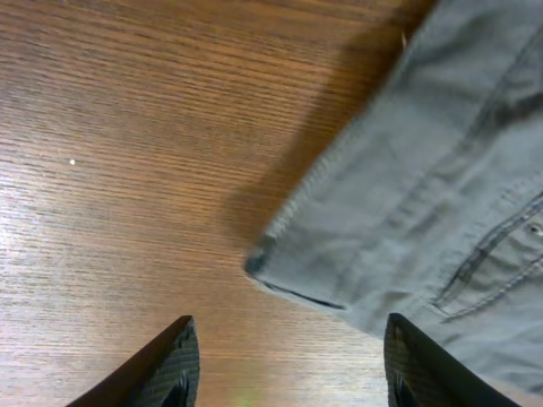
Estimate depth: the surface at (294, 25). Answer: 0.122 metres
Okay, the surface at (96, 345) versus the surface at (276, 83): which one's closer to the camera? Answer: the surface at (276, 83)
Along the viewing direction, how far away is the surface at (539, 338)? Answer: 0.216 metres
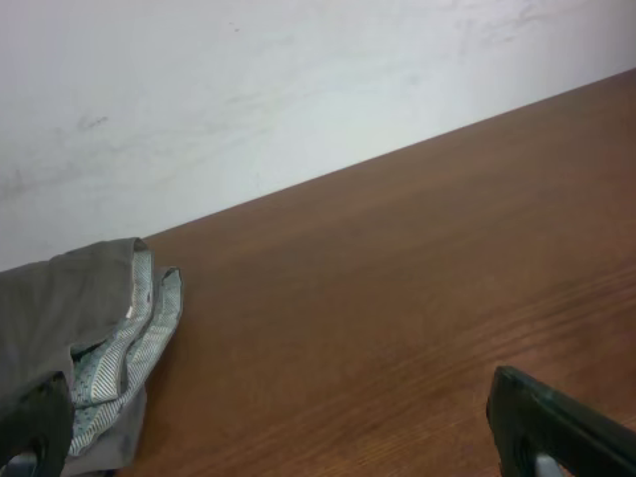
Estimate depth: the surface at (337, 47). Answer: 0.592 metres
Okay, the surface at (28, 284) versus the surface at (489, 122): which one's closer to the camera? Answer: the surface at (28, 284)
Along the viewing direction, how far away is the surface at (616, 395)? Answer: 0.271 metres
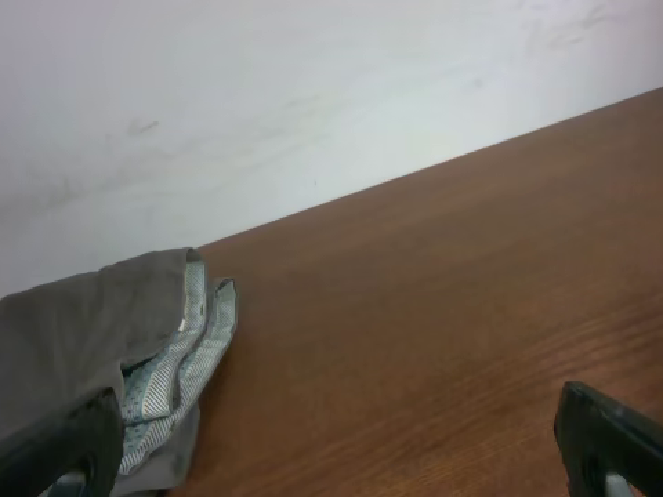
Estimate depth: the surface at (33, 461). Answer: 0.070 metres
Okay, the surface at (584, 112) versus the surface at (372, 258): which one's closer to the camera? Answer: the surface at (372, 258)
Along the viewing direction, how far away is the surface at (207, 369)? Answer: 0.369 metres
